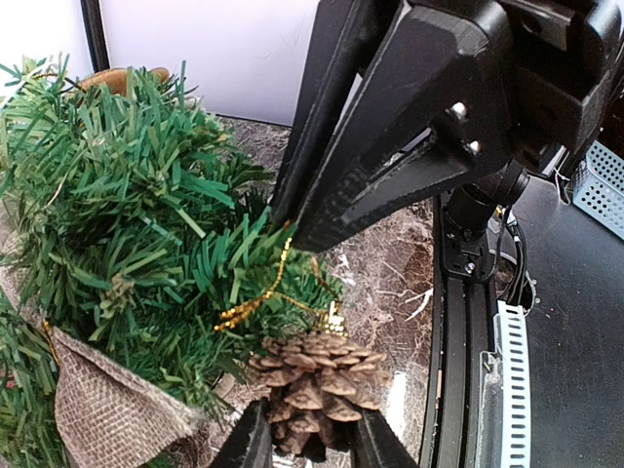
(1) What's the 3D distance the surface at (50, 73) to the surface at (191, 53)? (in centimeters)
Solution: 57.2 centimeters
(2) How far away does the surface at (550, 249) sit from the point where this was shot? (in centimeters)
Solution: 41.9 centimeters
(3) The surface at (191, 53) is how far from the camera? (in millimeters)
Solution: 564 millimeters
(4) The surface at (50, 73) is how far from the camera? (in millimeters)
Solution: 91 millimeters
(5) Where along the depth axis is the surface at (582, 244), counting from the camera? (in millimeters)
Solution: 433 millimeters
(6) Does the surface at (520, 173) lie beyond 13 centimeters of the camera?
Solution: yes
